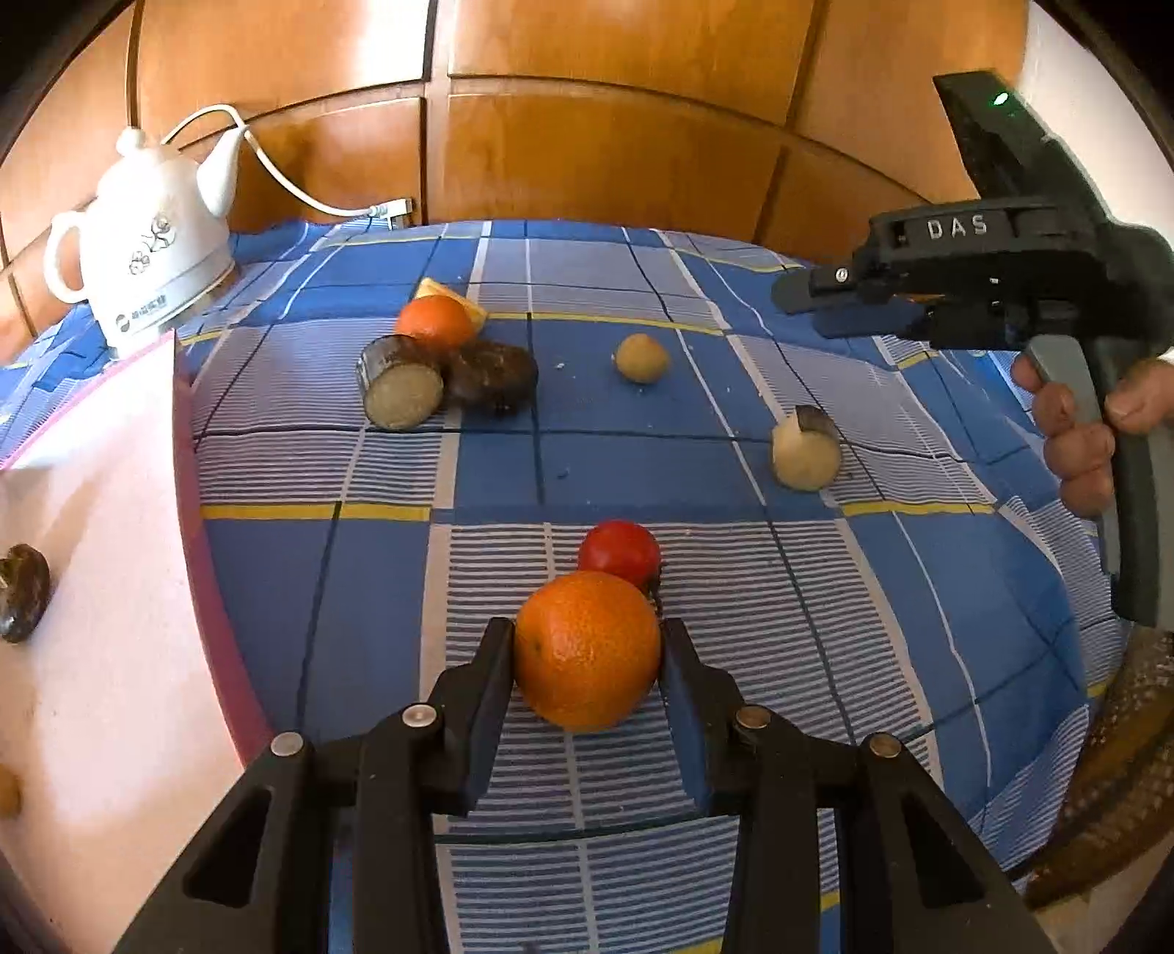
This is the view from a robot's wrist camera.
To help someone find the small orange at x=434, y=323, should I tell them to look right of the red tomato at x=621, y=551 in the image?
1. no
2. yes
1. no
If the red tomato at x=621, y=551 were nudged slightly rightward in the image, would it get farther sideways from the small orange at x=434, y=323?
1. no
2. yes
2. yes
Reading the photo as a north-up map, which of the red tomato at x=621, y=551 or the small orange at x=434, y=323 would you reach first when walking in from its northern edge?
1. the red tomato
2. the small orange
2. the small orange
